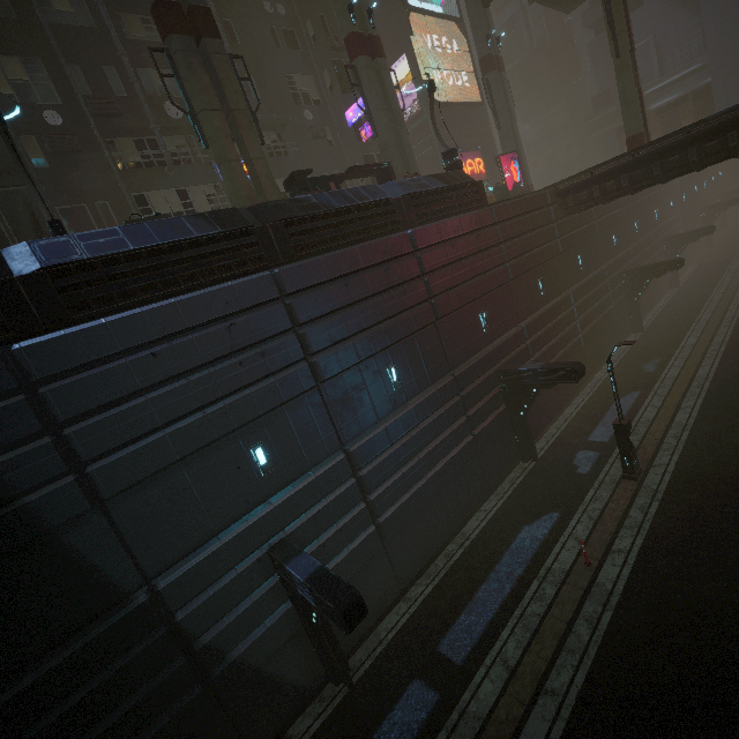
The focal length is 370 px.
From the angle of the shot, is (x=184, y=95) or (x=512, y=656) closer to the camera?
(x=512, y=656)

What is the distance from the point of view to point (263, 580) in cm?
1002

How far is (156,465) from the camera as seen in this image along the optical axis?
858cm

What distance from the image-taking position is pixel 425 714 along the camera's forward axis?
9523 mm

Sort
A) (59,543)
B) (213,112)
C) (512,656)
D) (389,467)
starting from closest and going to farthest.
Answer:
1. (59,543)
2. (512,656)
3. (389,467)
4. (213,112)

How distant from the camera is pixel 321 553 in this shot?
1113cm

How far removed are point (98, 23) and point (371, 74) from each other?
13120mm

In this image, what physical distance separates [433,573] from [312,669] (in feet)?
16.6

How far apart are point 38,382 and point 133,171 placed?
15547mm

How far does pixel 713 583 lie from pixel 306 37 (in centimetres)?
3361

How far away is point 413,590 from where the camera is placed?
13250mm

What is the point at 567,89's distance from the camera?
48.0 m

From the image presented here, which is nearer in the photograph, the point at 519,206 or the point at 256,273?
the point at 256,273

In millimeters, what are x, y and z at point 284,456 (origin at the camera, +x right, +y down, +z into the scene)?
(-2471, 2538, 10758)

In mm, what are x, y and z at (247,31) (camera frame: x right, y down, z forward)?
(-7299, -20238, 22141)

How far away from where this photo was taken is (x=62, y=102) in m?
16.6

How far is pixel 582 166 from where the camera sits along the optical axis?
50219 mm

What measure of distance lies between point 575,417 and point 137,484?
20.3 meters

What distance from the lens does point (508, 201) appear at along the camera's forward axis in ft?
60.7

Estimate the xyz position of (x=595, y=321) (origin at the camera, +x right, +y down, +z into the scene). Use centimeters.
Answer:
(1493, -317, 2444)

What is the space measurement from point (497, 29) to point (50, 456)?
6636 centimetres

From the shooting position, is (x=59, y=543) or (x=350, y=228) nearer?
(x=59, y=543)

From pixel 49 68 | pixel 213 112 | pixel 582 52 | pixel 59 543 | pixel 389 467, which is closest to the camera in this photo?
pixel 59 543
